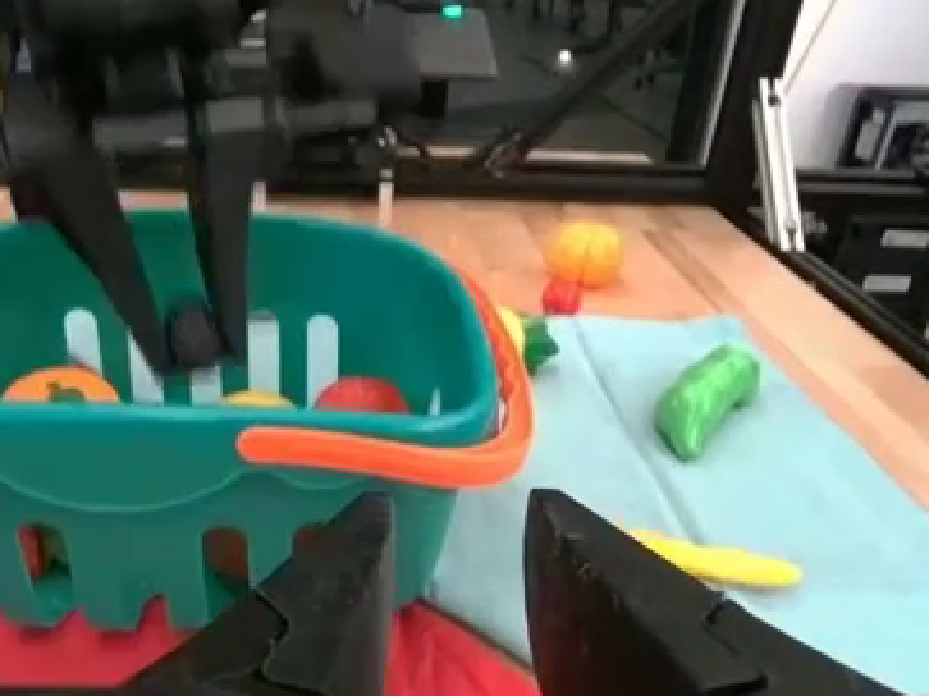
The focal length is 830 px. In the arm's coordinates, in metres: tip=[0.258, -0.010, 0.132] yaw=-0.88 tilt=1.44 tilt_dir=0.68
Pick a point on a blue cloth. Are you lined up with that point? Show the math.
Blue cloth: at (904, 605)
Where the gripper would land if it went straight down: below the picture
Gap right in the picture ~ 0.192 m
Gap up in the picture ~ 0.149 m
Picture right, in the arm's axes = (cos(yaw), sin(yaw)) = (cos(-0.88), sin(-0.88)) = (0.637, -0.771)
Picture up, in the arm's axes = (-sin(yaw), cos(yaw)) = (0.771, 0.637)
Move = gap right * picture right + gap up * picture up = 0.192 * (0.637, -0.771) + 0.149 * (0.771, 0.637) = (0.237, -0.053) m
Goal = tip + move = (0.258, -0.010) + (0.237, -0.053) = (0.495, -0.063) m
Distance to move = sqrt(0.237**2 + (-0.053)**2) = 0.243 m
Lined up (within 0.02 m)? 0.243 >= 0.02, so no
